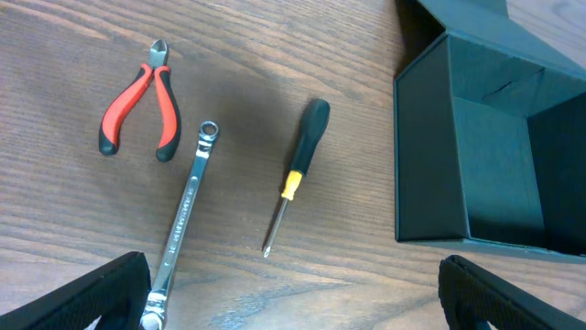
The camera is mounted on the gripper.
Tell me the distance from the viewpoint to the point at (361, 152). Measure in m. Digits only.

0.295

distance from the point at (221, 181) to the point at (352, 29) (m)? Digits only.

0.228

Estimate the real-world distance between the point at (428, 115) and the point at (188, 46). Measure in m. Digits only.

0.229

How far off is the point at (537, 279) from whoever took this picture (m)? Digits only.

0.316

